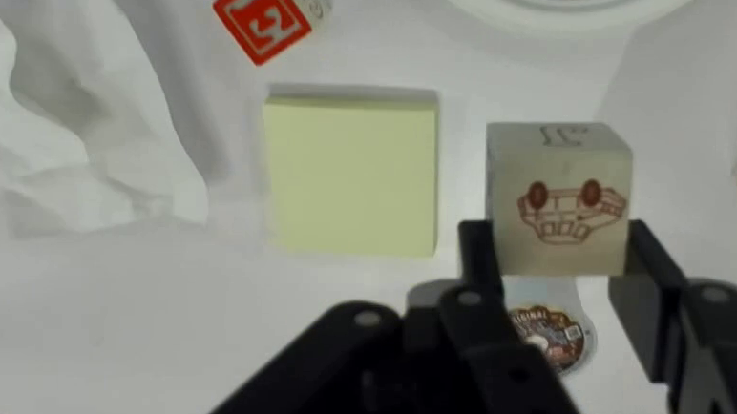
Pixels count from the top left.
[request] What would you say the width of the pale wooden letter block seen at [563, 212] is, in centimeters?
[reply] 3.2
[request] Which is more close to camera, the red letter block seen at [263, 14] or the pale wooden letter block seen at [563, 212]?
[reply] pale wooden letter block
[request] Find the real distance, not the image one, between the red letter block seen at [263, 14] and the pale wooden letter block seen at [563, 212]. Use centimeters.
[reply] 16.0
